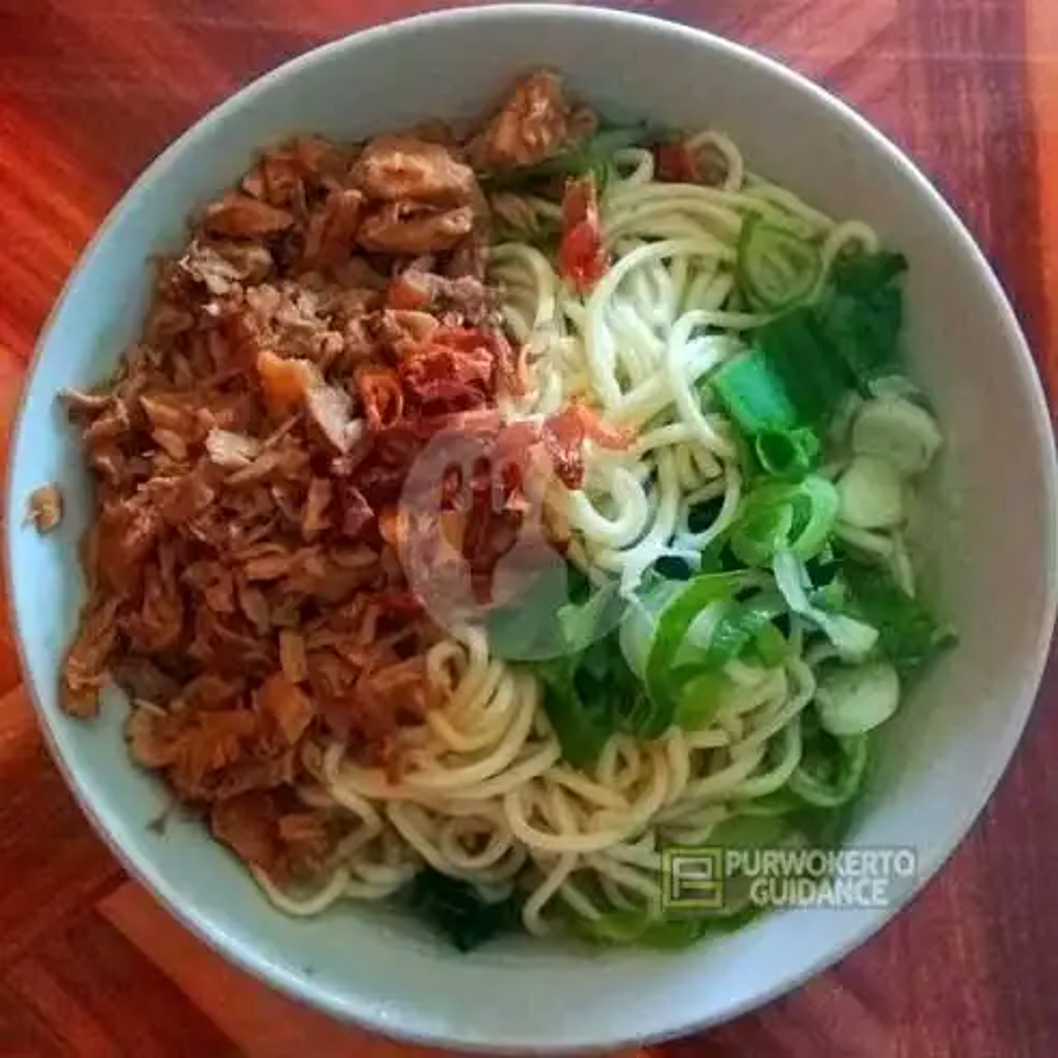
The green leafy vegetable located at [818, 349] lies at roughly 49cm from the camera.
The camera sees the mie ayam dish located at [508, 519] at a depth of 47cm.
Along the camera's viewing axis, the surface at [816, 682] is 48cm out.
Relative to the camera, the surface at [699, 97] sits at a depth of 50cm.
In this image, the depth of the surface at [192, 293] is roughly 49cm.
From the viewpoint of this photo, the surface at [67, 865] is 52cm away.
